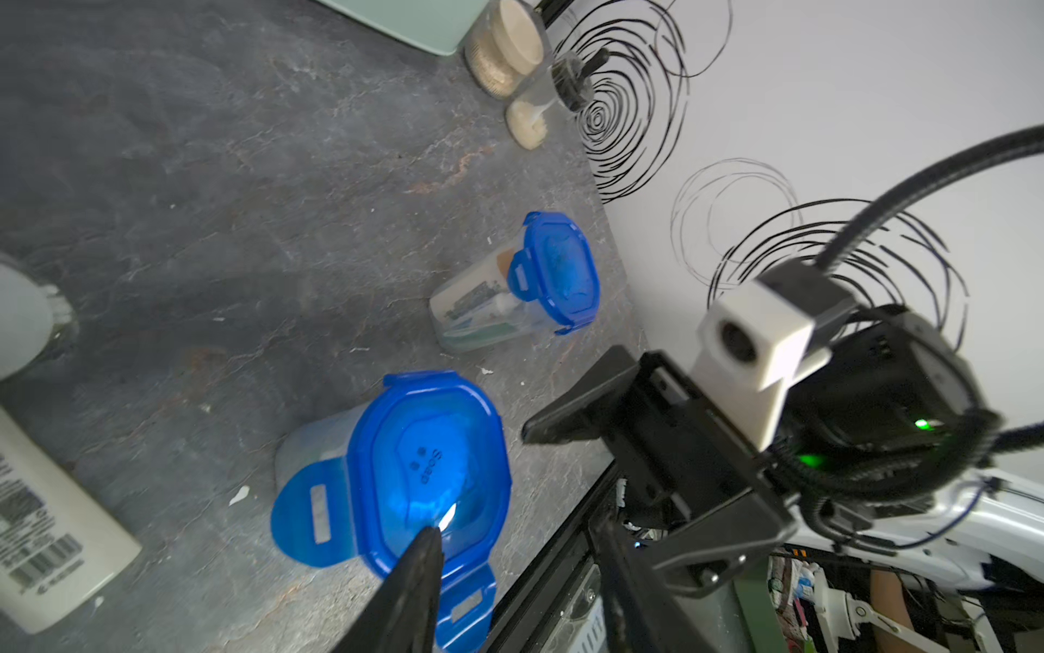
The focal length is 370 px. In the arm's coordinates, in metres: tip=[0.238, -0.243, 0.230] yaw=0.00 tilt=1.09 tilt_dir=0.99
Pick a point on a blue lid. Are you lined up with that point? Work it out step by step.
Blue lid: at (552, 275)
Where the gripper would land if lowered straight down: (388, 520)
Offset right in the image ~ 0.106 m
Offset up in the image ~ 0.141 m
Image right, in the arm's axes = (cos(yaw), sin(yaw)) = (cos(0.00), sin(0.00)) = (1.000, 0.000)
Image up, in the arm's axes = (-sin(yaw), cos(yaw)) = (0.000, 1.000)
Move = offset right * image right + offset up * image up = 0.106 * (1.000, 0.000) + 0.141 * (0.000, 1.000) = (0.106, 0.141) m
New position = tip + move = (0.238, -0.243) + (0.106, 0.141) = (0.344, -0.102) m
Distance to move = sqrt(0.106**2 + 0.141**2) = 0.176 m
Lined up (within 0.02 m)? 0.176 >= 0.02, so no
